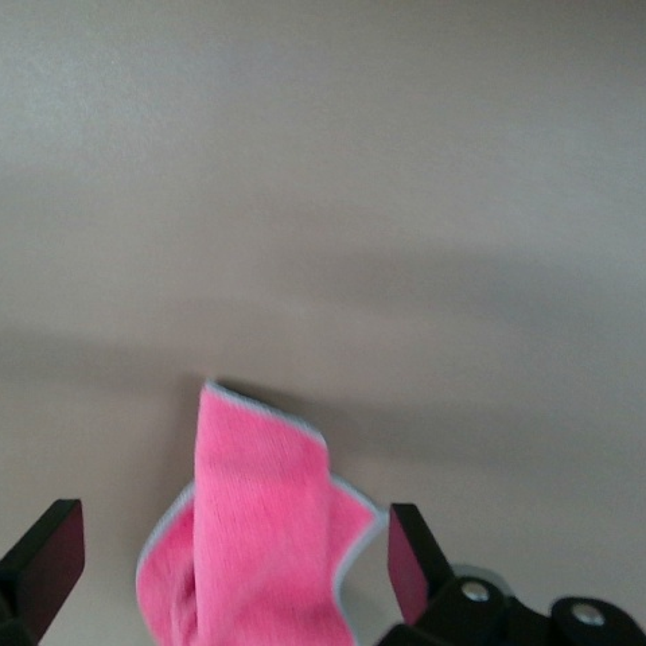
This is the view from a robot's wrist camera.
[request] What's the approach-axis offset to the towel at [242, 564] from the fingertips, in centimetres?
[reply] 11 cm
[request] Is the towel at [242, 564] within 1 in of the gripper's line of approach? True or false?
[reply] false
